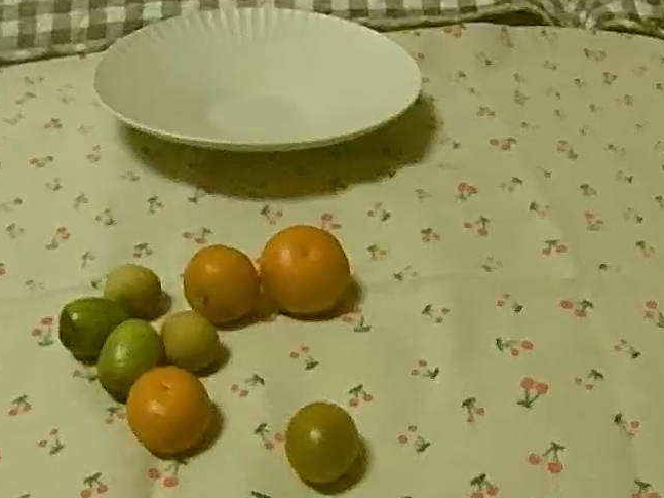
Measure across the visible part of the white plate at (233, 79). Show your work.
Physical size ≈ 21.0 cm
Opposite edges: (94, 78), (420, 78)
Size in the image = 420 - 94 = 326 px
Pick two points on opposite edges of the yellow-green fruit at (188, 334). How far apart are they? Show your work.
Physical size ≈ 2.7 cm
Opposite edges: (182, 312), (199, 372)
Size in the image = √((199 - 182)² + (372 - 312)²) = 62 px
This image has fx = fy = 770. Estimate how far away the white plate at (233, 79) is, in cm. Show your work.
Distance from the camera = focal length · physical size / size in the image = 770 · 21.0 / 326 = 49.6 cm
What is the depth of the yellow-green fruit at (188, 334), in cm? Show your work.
Distance from the camera = focal length · physical size / size in the image = 770 · 2.7 / 62 = 33.5 cm
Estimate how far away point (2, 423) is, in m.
0.324
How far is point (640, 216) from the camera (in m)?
0.405
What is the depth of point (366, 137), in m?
0.480
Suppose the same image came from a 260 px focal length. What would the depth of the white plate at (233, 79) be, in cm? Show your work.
Distance from the camera = focal length · physical size / size in the image = 260 · 21.0 / 326 = 16.7 cm
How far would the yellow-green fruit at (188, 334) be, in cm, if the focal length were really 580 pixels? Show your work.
Distance from the camera = focal length · physical size / size in the image = 580 · 2.7 / 62 = 25.3 cm
